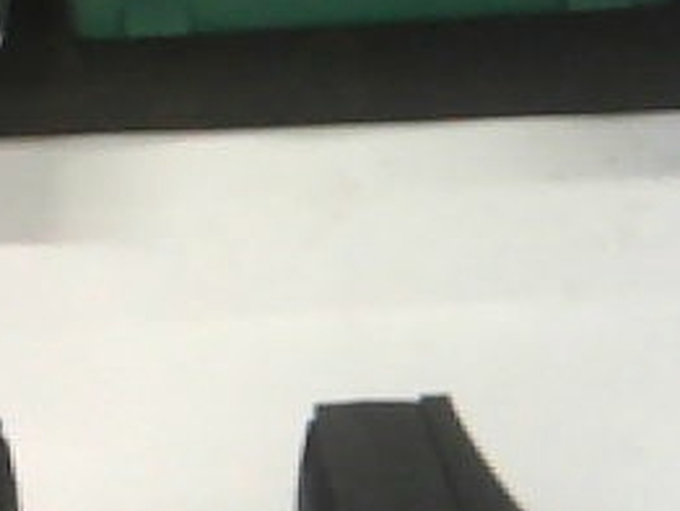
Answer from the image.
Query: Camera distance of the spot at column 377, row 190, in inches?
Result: roughly 26.2 in
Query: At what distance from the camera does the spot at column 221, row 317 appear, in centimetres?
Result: roughly 58.0 cm
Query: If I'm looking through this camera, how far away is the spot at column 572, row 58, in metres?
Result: roughly 0.735 m
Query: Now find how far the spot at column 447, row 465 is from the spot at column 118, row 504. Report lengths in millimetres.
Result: roughly 404 mm
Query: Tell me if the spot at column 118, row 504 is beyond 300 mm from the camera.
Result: yep
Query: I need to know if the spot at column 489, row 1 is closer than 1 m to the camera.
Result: yep
